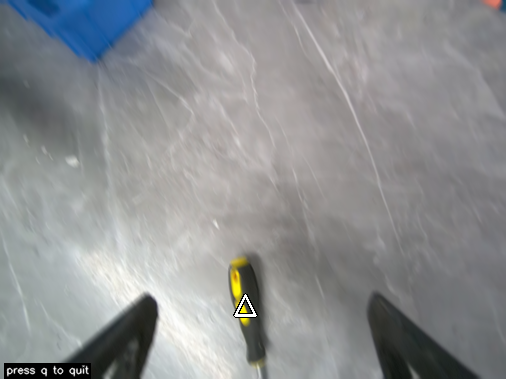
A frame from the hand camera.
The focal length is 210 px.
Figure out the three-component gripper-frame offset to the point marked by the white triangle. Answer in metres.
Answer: Left 0.011 meters; down 0.087 meters; forward 0.060 meters
